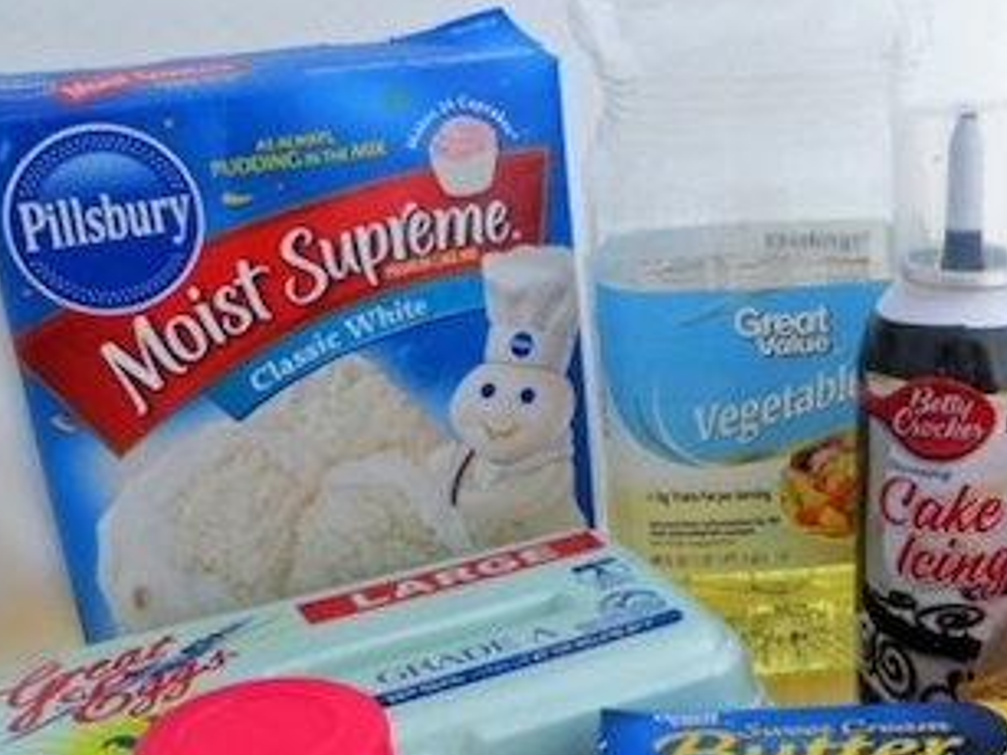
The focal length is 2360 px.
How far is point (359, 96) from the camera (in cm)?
57.4
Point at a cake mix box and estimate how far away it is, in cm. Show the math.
Location: (287, 313)
Opposite edges: (18, 339), (575, 280)
Size in the image = sqrt((575 - 18)**2 + (339 - 280)**2) = 560 px
Physical size ~ 14.1 cm
Distance from the camera = focal length * physical size / size in the image = 2360 * 14.1 / 560 = 59.4 cm
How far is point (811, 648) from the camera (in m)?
0.69
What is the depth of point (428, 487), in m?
0.63
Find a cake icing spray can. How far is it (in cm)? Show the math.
Location: (956, 425)
Opposite edges: (949, 694), (969, 103)
Size in the image = sqrt((969 - 949)**2 + (694 - 103)**2) = 591 px
Physical size ~ 14.5 cm
Distance from the camera = focal length * physical size / size in the image = 2360 * 14.5 / 591 = 57.9 cm
